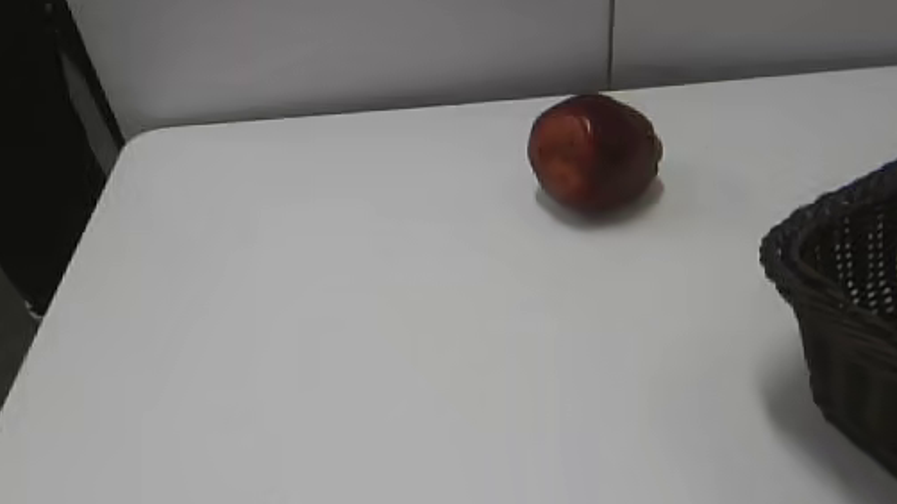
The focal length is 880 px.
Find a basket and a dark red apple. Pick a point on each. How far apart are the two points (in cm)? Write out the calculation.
Basket: at (887, 358), depth: about 35.7 cm
Dark red apple: at (592, 151), depth: about 54.4 cm
Gap in the image plane: about 16.3 cm
Depth gap = 54.4 - 35.7 = 18.7 cm
Total distance = sqrt(gap in the image plane^2 + depth gap^2) = sqrt(16.3^2 + 18.7^2) = 24.8 cm
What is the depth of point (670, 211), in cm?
56.7
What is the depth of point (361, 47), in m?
0.683
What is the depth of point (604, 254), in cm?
54.7
